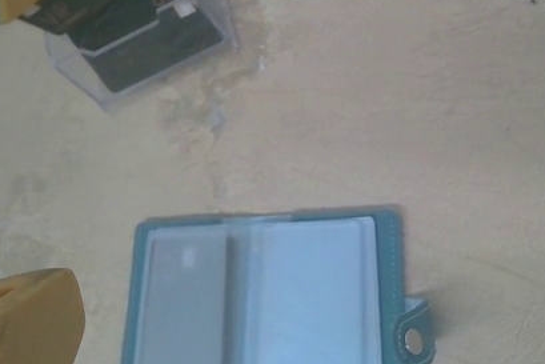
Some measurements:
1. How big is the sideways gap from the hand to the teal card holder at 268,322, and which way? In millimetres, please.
left by 37
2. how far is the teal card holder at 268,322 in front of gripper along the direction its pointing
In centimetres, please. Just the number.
11.7
